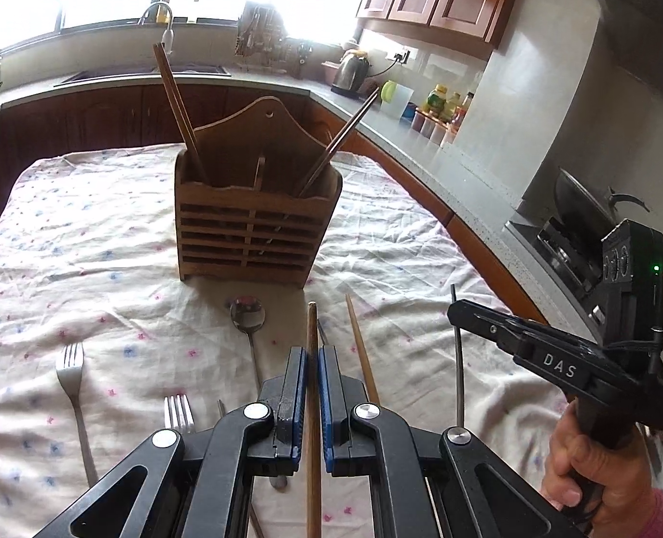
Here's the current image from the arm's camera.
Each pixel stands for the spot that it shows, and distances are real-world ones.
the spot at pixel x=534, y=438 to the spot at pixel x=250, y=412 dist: 39cm.
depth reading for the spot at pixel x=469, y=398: 29cm.
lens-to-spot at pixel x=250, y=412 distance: 8cm.
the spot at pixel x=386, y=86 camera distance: 110cm.
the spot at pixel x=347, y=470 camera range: 7cm.
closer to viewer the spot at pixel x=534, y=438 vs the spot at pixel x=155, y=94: The spot at pixel x=534, y=438.
